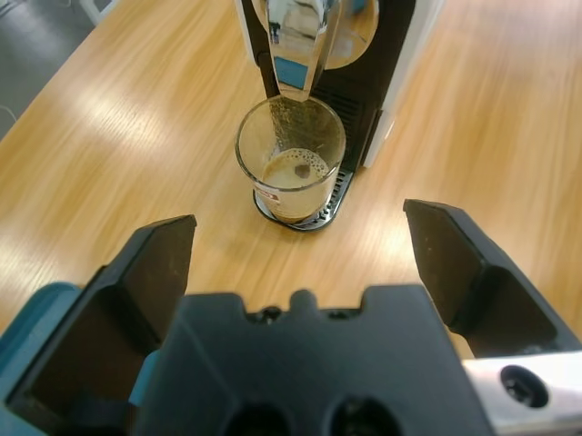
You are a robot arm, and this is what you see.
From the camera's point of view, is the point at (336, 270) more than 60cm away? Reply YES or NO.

NO

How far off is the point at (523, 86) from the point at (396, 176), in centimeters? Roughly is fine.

20cm

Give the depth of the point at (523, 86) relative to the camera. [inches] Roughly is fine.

12in

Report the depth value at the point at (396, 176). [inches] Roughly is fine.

11in

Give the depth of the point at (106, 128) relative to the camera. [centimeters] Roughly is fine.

32cm

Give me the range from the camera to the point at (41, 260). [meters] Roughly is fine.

0.27m

